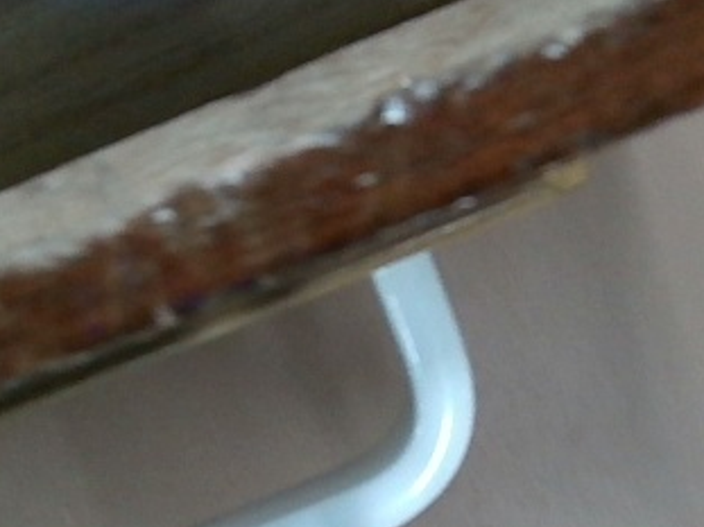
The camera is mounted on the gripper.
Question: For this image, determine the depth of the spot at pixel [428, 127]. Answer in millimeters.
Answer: That's 114 millimeters.

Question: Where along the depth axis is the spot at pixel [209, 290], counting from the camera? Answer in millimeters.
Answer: I'd estimate 110 millimeters.

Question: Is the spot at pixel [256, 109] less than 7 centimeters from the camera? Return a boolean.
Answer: False

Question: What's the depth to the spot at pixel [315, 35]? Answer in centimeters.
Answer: The spot at pixel [315, 35] sits about 22.5 centimeters away.

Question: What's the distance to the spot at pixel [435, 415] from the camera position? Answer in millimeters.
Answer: Depth: 126 millimeters.

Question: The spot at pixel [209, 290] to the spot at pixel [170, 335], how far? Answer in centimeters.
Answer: Straight line: 0.8 centimeters.

